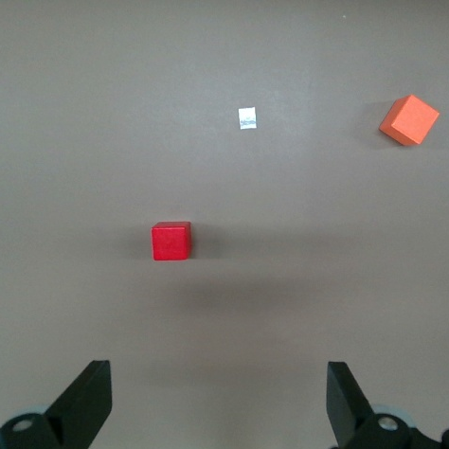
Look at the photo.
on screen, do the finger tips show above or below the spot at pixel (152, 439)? Above.
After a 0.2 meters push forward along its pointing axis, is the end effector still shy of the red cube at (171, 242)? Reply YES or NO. YES.
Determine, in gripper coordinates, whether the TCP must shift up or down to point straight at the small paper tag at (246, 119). Up.
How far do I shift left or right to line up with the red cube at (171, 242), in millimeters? 92 millimeters to the left.
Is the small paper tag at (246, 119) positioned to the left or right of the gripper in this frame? Right.
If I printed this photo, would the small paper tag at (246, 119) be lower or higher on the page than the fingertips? Higher.
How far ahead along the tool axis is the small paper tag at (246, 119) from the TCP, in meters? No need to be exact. Roughly 0.40 meters.
